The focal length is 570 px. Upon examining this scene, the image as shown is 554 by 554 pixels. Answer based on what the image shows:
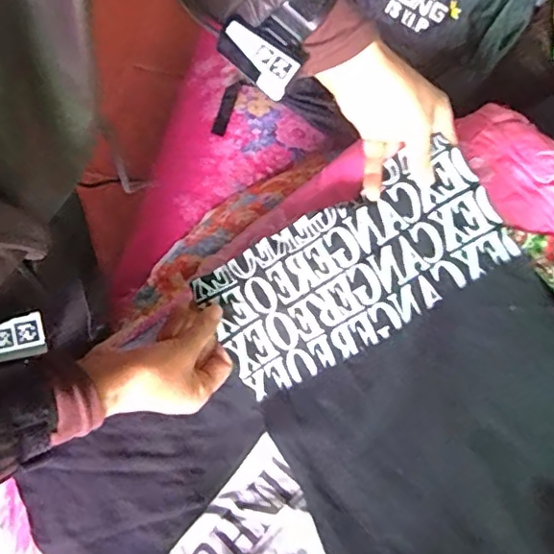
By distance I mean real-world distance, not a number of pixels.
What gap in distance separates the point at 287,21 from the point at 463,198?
21.1 centimetres

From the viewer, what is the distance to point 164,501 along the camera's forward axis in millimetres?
526

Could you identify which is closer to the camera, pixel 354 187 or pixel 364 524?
pixel 364 524

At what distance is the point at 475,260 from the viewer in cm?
49.6

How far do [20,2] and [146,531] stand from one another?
444mm

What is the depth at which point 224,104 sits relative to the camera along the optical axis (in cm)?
98.0

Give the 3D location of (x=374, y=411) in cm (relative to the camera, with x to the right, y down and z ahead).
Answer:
(8.1, 11.2, 50.4)

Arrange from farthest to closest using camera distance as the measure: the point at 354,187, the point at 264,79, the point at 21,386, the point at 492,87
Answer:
the point at 492,87 → the point at 354,187 → the point at 264,79 → the point at 21,386

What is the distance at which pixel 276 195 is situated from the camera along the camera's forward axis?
2.850 feet

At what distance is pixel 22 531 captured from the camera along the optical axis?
0.53 metres

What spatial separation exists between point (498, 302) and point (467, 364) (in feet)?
0.19

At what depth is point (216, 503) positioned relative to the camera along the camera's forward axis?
52.9cm

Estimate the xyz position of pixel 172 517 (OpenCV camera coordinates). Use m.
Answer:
(-0.095, 0.212, 0.523)

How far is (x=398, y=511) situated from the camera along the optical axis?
0.49 meters

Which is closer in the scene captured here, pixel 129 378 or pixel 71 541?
pixel 129 378

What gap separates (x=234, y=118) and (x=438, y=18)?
362 millimetres

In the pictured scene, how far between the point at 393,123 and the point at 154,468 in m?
0.38

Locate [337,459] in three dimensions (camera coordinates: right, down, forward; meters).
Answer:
(0.049, 0.152, 0.501)

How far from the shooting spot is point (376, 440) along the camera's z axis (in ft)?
1.64

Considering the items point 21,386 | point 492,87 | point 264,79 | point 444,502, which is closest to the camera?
point 21,386

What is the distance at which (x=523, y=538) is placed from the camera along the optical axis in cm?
46.9

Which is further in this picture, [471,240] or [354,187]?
[354,187]

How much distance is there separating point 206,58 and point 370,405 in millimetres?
755
